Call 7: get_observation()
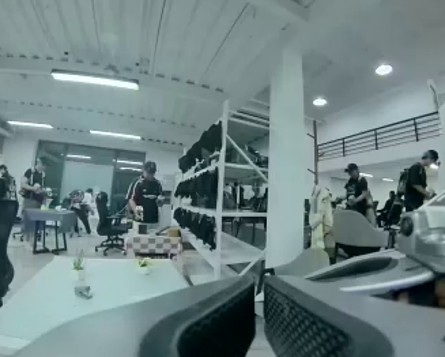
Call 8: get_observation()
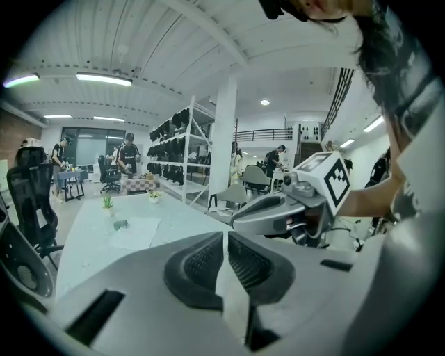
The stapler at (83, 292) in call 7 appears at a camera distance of 0.60m.
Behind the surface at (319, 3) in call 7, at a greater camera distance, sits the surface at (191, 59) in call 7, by 1.19m.
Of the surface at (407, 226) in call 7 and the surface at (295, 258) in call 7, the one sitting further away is the surface at (295, 258) in call 7.
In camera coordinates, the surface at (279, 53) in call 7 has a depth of 1.84m.
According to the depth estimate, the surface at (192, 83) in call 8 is 1.92m from the camera.
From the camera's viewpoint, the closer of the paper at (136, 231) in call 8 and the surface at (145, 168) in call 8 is the paper at (136, 231) in call 8.
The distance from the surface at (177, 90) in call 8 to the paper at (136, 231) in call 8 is 3.24m.
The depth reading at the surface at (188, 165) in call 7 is 3.03m.
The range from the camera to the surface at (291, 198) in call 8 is 0.15m.
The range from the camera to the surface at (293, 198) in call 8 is 0.15m.
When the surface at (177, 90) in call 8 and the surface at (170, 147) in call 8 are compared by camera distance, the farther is the surface at (177, 90) in call 8.
